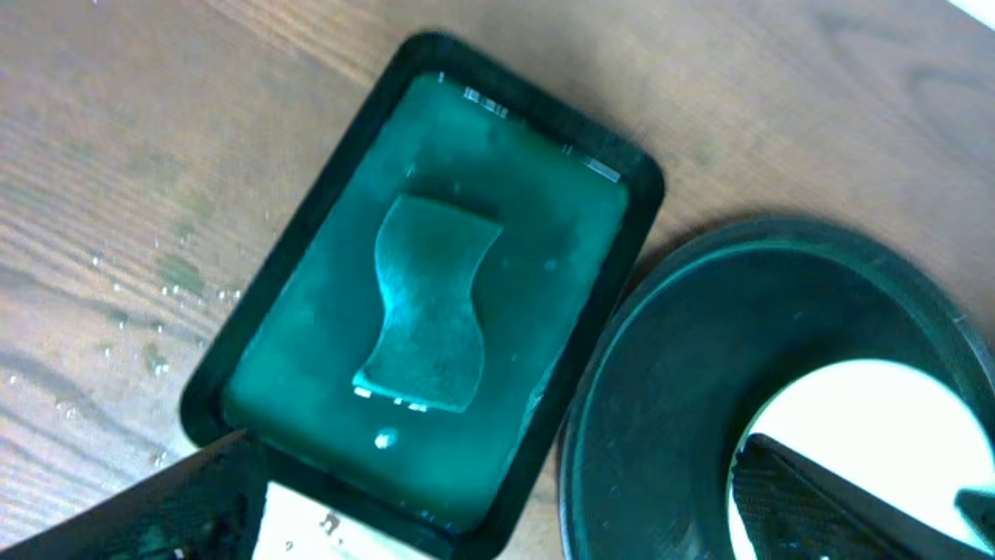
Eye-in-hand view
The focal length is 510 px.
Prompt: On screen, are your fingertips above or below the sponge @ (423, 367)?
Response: In the shot, the fingertips are below the sponge @ (423, 367).

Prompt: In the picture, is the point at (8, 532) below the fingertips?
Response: Yes.

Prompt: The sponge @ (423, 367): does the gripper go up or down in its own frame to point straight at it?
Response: In the tool frame, pointing straight at the sponge @ (423, 367) requires the gripper to move down.

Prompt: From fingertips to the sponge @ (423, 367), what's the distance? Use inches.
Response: Straight-line range from the fingertips to the sponge @ (423, 367): 8.2 in.

